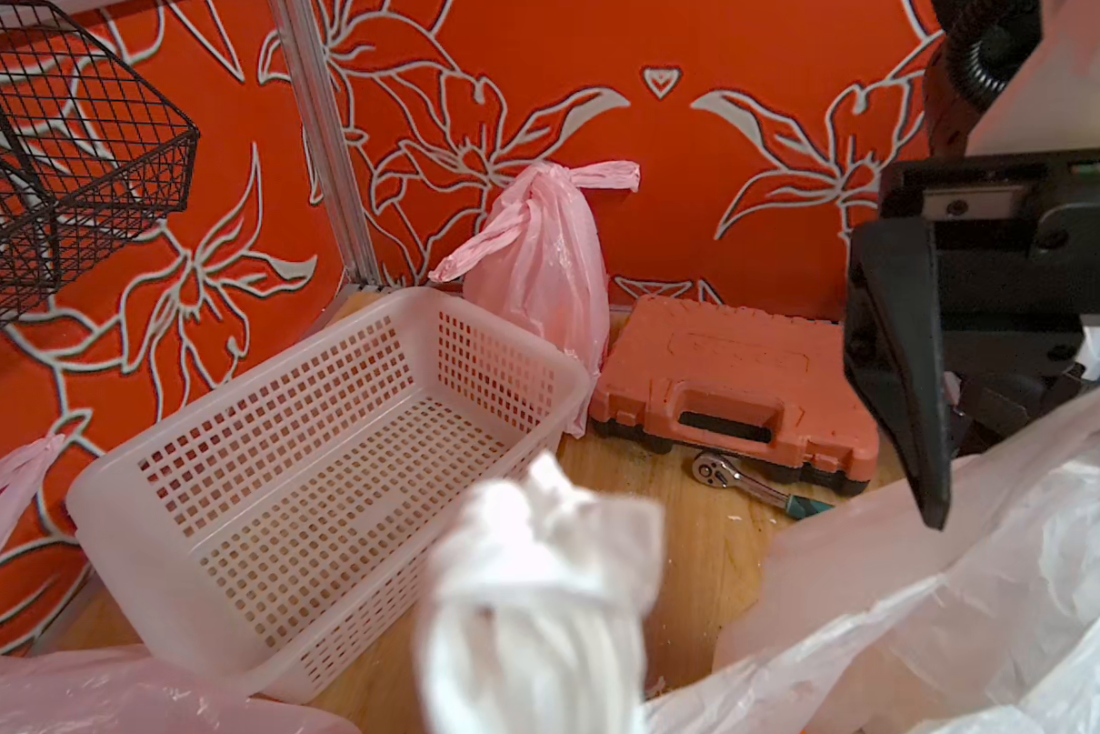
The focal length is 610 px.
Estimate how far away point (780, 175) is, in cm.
75.1
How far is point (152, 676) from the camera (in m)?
0.310
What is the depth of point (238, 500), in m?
0.555
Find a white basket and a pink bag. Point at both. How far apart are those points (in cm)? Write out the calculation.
White basket: pixel (260, 520), depth: about 55.4 cm
Pink bag: pixel (527, 266), depth: about 59.7 cm
Difference across the image: about 32.6 cm
Depth difference = 59.7 - 55.4 = 4.3 cm
Distance = sqrt(difference across the image^2 + depth difference^2) = sqrt(32.6^2 + 4.3^2) = 32.9 cm
